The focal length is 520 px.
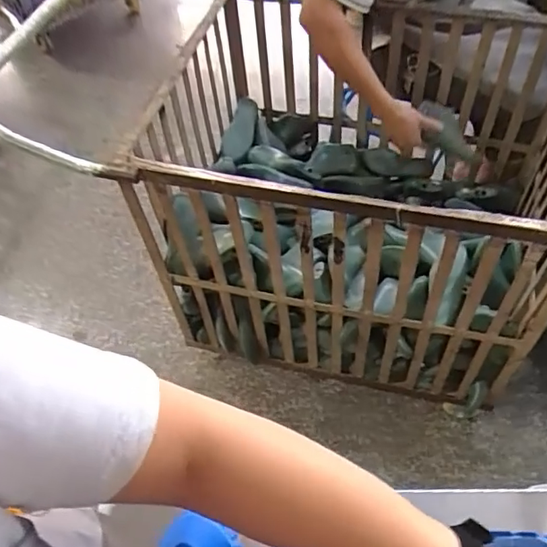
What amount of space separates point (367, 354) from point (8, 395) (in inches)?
42.24

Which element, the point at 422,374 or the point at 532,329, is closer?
the point at 532,329

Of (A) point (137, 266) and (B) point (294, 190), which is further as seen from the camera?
(A) point (137, 266)

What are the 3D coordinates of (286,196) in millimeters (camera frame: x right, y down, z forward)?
(23, -122, 877)

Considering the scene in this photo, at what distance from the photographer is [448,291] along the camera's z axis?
43.68 inches

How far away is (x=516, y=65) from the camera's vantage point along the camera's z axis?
1246 mm

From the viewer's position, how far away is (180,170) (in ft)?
3.036

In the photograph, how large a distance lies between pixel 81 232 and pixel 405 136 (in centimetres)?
127.1

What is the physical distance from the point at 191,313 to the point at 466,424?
30.75 inches

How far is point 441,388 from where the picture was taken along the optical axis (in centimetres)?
125.3

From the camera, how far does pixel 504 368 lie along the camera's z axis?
108.3 cm

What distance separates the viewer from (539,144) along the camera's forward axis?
1315mm

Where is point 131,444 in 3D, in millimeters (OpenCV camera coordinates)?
(-71, 85, 255)

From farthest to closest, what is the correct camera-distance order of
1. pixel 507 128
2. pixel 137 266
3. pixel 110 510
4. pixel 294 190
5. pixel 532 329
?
pixel 137 266 > pixel 507 128 > pixel 532 329 > pixel 294 190 > pixel 110 510

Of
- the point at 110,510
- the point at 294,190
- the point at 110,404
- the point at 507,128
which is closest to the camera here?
the point at 110,404

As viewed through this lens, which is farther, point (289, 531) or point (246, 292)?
point (246, 292)

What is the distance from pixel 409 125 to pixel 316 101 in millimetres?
347

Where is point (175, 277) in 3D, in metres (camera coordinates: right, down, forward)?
(-0.218, 0.014, 1.195)

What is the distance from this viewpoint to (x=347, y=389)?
1.456m

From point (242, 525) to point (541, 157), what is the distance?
4.300 ft

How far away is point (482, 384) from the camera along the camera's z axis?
1.160 metres

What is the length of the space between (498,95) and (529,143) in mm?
151

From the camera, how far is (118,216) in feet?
6.540
